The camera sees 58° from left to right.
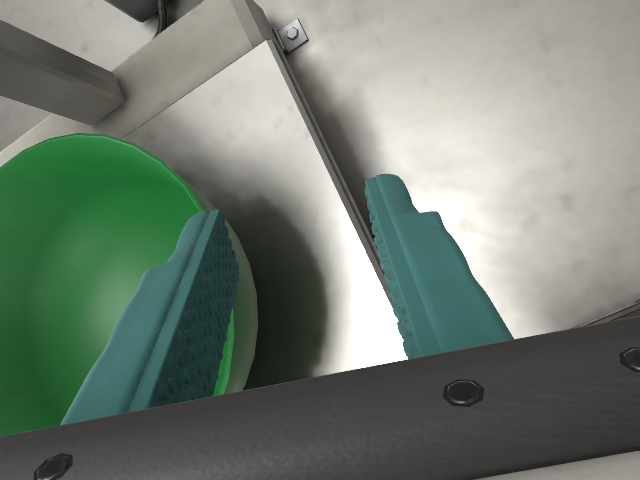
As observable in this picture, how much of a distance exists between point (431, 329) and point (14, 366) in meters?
0.387

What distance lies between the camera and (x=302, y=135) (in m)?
0.383

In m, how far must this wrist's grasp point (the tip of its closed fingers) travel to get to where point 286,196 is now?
0.202

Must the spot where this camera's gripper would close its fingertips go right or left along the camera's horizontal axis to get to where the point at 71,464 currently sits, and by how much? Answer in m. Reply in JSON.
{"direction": "left", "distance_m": 0.024}

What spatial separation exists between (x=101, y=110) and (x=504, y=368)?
0.443 m

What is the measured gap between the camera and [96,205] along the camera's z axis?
40.6 centimetres

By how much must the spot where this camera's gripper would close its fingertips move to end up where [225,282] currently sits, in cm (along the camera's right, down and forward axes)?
(-2.1, 1.6, -2.0)

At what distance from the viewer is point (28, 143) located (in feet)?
1.614

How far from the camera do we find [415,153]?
42.6cm

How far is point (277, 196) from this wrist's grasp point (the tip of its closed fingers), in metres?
0.205

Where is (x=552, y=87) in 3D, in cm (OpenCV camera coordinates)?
(15.9, -10.4, 39.4)

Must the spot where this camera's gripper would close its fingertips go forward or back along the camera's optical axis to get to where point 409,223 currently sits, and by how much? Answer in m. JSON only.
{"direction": "back", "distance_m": 0.046}

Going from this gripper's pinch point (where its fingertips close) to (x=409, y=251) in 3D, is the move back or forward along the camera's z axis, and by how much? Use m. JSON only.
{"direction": "back", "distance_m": 0.060}

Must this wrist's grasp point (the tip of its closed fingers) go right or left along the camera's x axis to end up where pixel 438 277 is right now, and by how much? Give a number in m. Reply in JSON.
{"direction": "right", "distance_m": 0.030}

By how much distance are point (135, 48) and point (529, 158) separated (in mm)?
359

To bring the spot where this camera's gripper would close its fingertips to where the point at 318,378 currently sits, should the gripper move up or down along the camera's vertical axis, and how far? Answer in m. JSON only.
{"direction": "down", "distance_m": 0.022}

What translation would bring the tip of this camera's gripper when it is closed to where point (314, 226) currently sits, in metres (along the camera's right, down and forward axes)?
(0.003, -0.005, 0.191)

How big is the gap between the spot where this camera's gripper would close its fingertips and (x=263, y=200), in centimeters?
20.9

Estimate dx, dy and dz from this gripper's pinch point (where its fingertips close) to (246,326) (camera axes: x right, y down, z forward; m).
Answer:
(-0.034, 0.052, 0.133)

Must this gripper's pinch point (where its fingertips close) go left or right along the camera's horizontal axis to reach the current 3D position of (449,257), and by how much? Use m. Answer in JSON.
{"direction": "right", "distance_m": 0.033}
